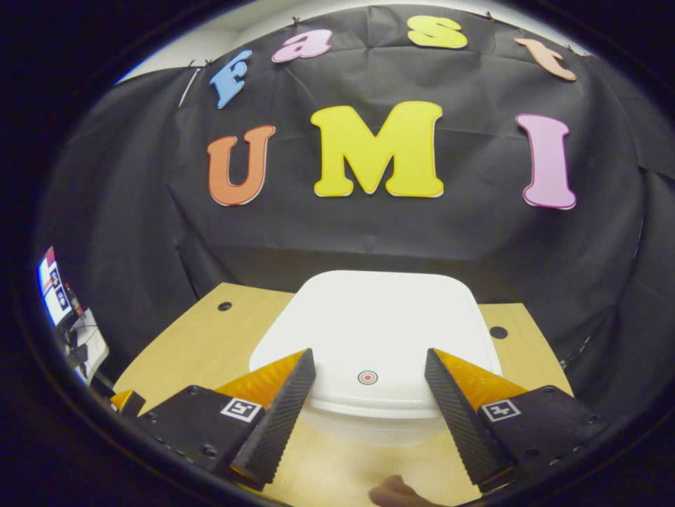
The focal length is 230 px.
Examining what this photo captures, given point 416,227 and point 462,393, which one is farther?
point 416,227

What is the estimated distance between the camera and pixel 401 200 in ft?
1.80

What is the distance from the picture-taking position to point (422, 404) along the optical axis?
4.19 inches

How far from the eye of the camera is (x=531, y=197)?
0.38 m

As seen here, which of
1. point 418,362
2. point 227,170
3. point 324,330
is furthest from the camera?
point 227,170

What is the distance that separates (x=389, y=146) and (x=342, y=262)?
39.6 cm

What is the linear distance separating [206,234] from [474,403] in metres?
0.98

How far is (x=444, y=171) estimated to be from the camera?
47.5 cm

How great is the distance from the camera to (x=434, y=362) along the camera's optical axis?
122mm

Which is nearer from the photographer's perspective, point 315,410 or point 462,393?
point 462,393

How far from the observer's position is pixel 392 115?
463mm

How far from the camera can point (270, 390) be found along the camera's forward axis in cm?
9.2

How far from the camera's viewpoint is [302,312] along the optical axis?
21.9cm

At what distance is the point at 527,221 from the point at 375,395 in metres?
0.58

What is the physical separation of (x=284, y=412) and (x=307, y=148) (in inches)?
26.33

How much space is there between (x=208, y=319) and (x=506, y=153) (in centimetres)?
104.5

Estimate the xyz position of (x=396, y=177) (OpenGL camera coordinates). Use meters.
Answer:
(0.144, 0.220, -0.528)

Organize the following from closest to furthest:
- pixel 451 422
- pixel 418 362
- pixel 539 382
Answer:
pixel 451 422, pixel 418 362, pixel 539 382

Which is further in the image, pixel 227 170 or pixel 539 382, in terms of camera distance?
pixel 227 170

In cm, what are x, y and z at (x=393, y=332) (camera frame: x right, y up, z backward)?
(4.8, -8.0, -18.4)

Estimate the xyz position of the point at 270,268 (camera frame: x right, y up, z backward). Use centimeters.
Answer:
(-24.1, -5.9, -77.5)

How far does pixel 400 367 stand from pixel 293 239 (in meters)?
0.60

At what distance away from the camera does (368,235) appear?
615 millimetres
